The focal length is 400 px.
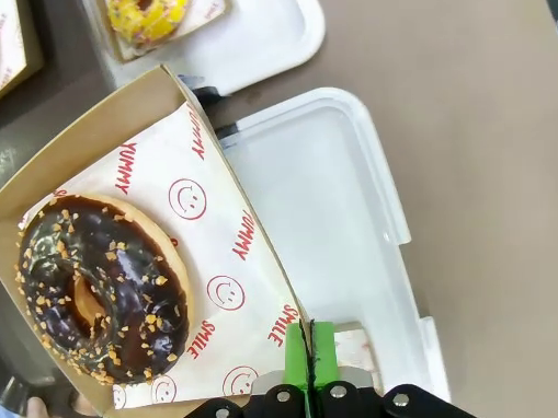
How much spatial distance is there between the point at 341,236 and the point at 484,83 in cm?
24.4

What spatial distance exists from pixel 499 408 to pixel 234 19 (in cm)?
66.1

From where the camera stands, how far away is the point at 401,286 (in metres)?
0.45

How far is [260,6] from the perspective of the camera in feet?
1.21

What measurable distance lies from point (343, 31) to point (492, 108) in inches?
7.56

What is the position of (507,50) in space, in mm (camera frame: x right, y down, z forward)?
(267, -189, 389)

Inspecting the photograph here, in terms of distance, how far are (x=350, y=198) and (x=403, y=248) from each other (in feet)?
0.29

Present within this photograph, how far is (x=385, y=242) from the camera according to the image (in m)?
0.44

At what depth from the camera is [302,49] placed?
38.0cm

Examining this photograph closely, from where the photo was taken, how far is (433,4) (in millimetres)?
379

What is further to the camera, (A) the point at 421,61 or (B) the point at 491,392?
(B) the point at 491,392

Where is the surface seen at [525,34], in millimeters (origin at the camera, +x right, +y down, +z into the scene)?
(295, -214, 381)

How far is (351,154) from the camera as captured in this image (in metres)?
0.41

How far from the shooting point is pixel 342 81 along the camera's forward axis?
401 mm

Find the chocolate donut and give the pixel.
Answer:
[102, 287]

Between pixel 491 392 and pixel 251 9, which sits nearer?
pixel 251 9

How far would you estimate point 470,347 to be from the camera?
480 mm
